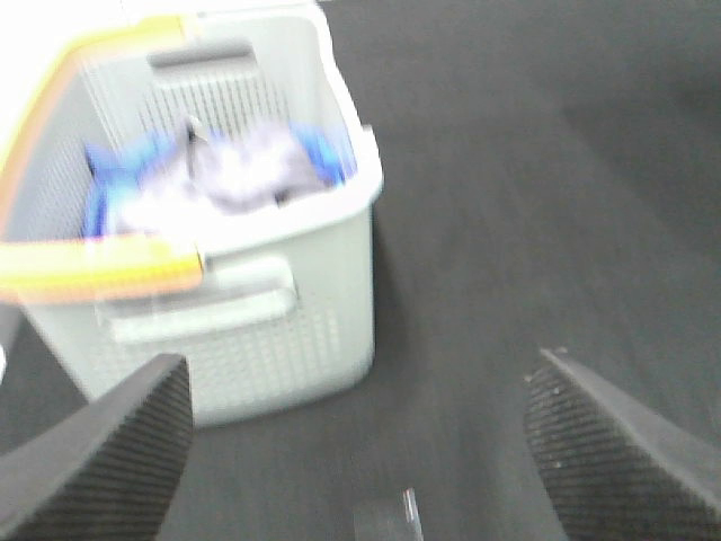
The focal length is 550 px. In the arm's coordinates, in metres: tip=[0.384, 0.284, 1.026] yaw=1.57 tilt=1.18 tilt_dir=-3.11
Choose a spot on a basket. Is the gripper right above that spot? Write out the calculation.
Basket: pixel (282, 328)
Where the gripper would land: below the image
Error right in the image ≈ -0.063 m
Error up in the image ≈ 0.177 m
Image right, in the arm's axes = (cos(yaw), sin(yaw)) = (cos(1.57), sin(1.57)) = (0.001, 1.000)
Image up, in the arm's axes = (-sin(yaw), cos(yaw)) = (-1.000, 0.001)
Move = error right × image right + error up × image up = -0.063 × (0.001, 1.000) + 0.177 × (-1.000, 0.001) = (-0.177, -0.063) m
Goal = tip + move = (0.384, 0.284) + (-0.177, -0.063) = (0.207, 0.221) m
Length of the move = √((-0.177)² + (-0.063)²) = 0.188 m
Lined up (within 0.02 m)? 0.188 ≥ 0.02, so no
